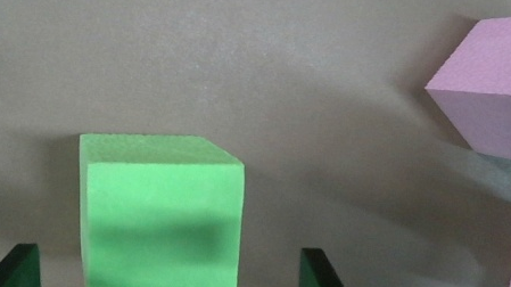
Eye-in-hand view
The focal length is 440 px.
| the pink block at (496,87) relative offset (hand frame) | Right by 16.5 centimetres, up by 6.5 centimetres, forward by 6.8 centimetres. |
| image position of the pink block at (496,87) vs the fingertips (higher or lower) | Higher. |
